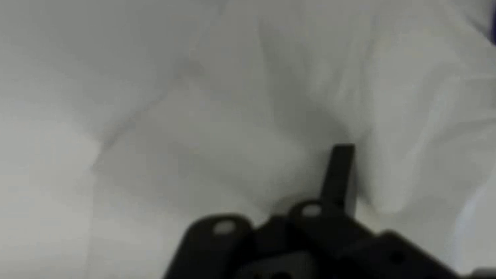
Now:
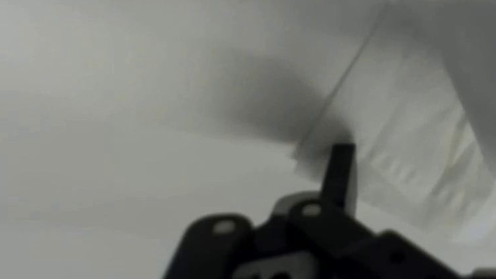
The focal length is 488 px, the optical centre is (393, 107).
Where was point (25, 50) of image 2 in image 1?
out of view
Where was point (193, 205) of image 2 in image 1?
out of view
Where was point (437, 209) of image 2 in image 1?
out of view
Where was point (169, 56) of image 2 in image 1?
out of view
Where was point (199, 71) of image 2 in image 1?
out of view
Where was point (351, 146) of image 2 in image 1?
on the gripper
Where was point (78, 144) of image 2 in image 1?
out of view
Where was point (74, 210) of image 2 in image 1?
out of view
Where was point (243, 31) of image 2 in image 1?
out of view
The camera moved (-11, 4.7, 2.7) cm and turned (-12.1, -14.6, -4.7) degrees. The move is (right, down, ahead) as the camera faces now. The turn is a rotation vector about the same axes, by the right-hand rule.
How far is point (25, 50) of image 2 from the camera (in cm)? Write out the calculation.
Match in image 1: out of view, so can't triangulate
Estimated depth ~ 12.0 cm
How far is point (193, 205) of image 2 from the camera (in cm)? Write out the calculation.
Match in image 1: out of view, so can't triangulate
Estimated depth ~ 15.5 cm
